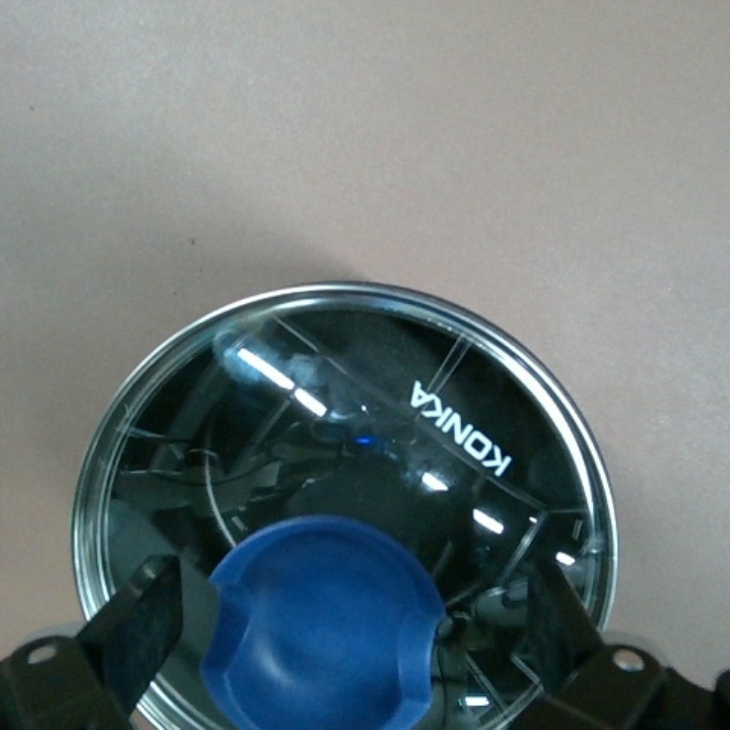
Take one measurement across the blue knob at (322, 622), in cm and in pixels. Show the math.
Actual size ≈ 5.3 cm
Opposite edges: (216, 622), (438, 622)
Size in pixels = 438 − 216 = 222 px
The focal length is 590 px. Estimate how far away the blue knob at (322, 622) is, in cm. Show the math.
Depth = focal length × actual size / size in pixels = 590 × 5.3 / 222 = 14.1 cm
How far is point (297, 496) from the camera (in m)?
0.203
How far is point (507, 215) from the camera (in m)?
0.254
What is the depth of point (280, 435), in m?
0.199
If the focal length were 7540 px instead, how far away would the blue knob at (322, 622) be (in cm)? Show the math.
Depth = focal length × actual size / size in pixels = 7540 × 5.3 / 222 = 180.0 cm
